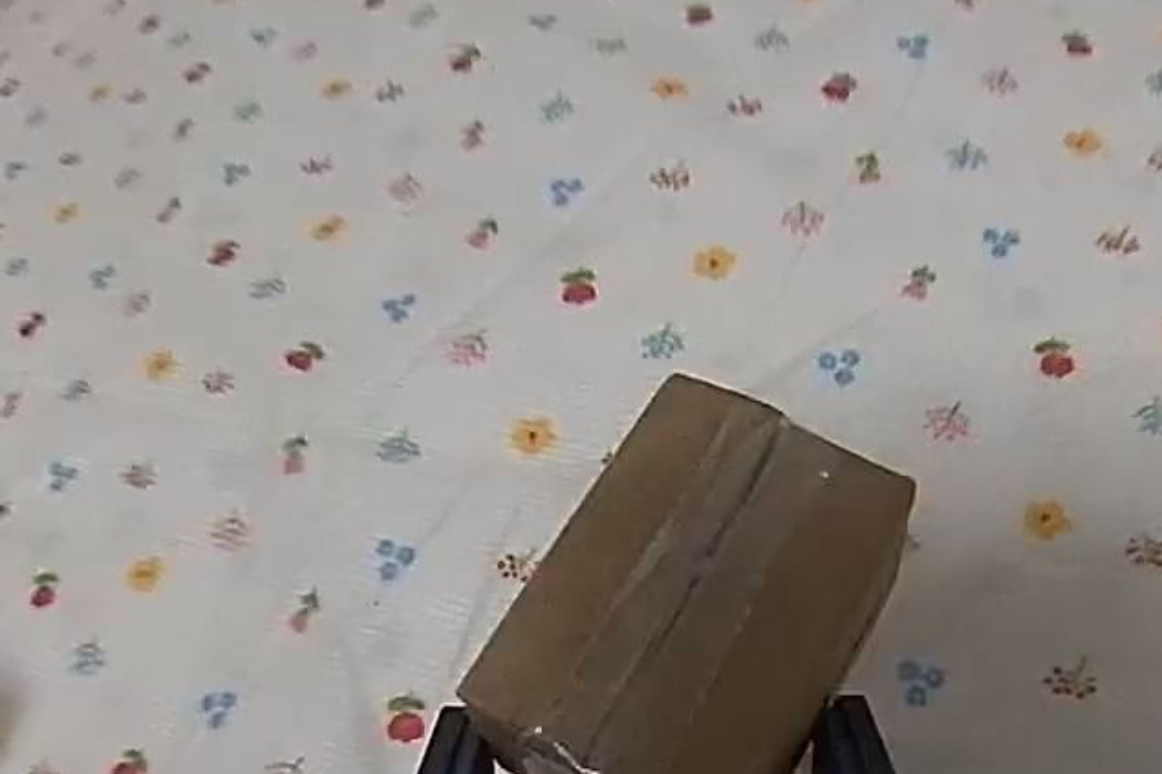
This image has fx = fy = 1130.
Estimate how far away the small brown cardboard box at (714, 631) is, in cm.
11.7
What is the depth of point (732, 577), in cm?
11.6
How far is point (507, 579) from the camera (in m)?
0.184
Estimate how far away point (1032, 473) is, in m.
0.176
